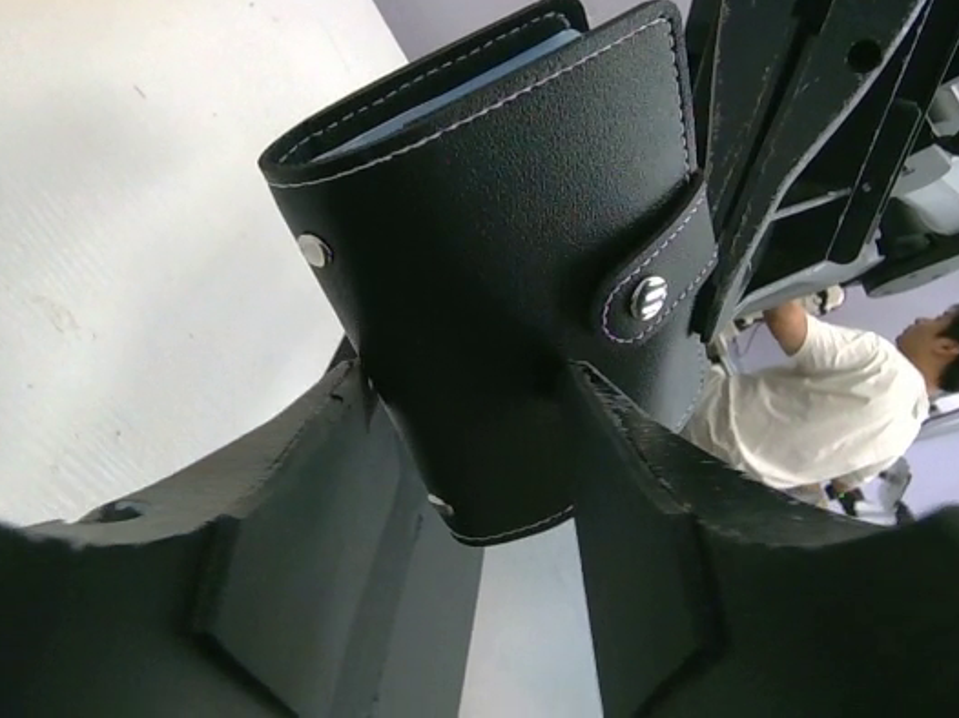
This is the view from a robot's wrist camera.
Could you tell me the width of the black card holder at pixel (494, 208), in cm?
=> 7.9 centimetres
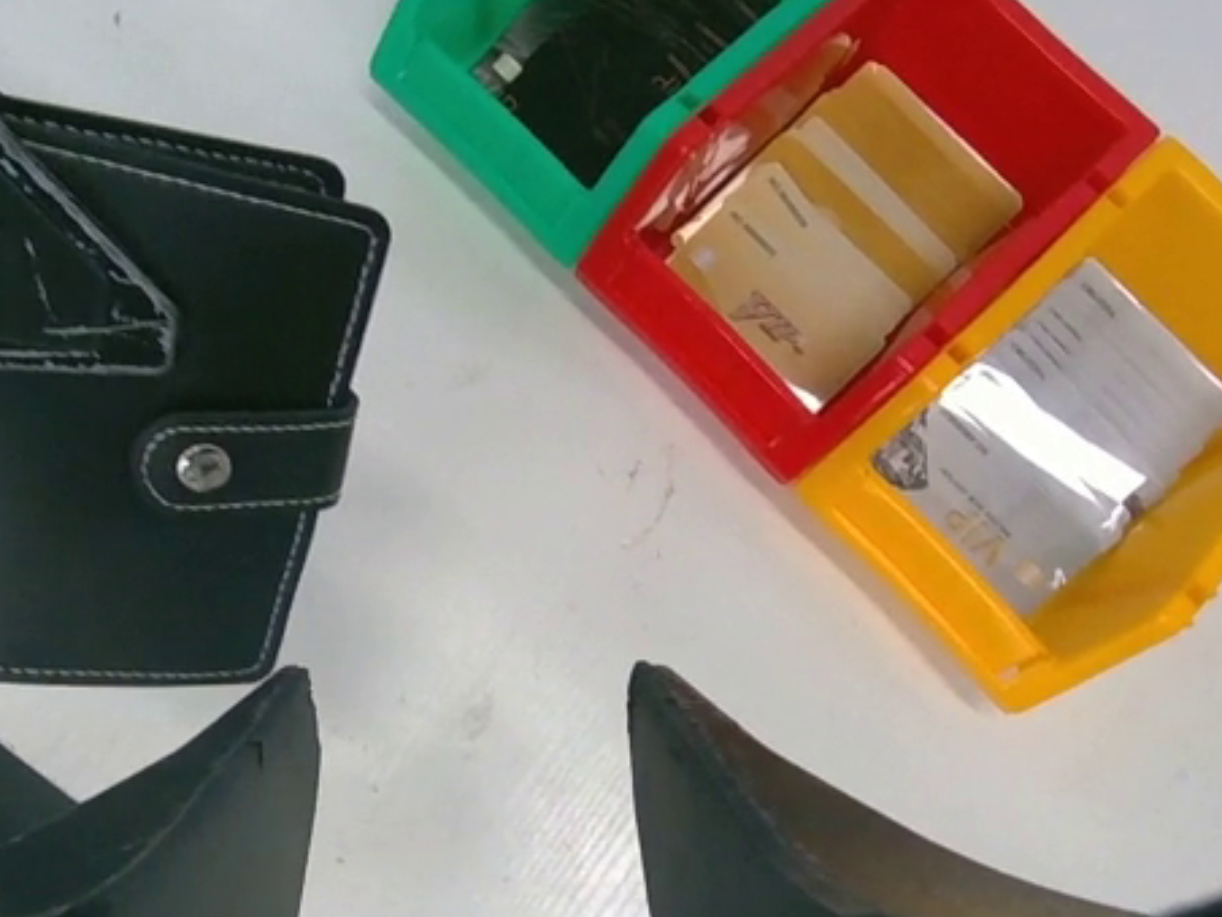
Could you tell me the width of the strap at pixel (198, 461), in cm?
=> 1.9 centimetres
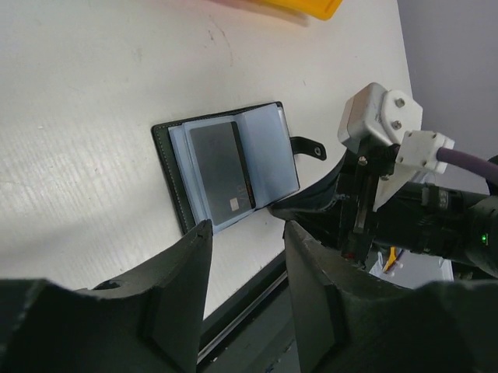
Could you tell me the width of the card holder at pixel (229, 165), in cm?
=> 9.7 centimetres
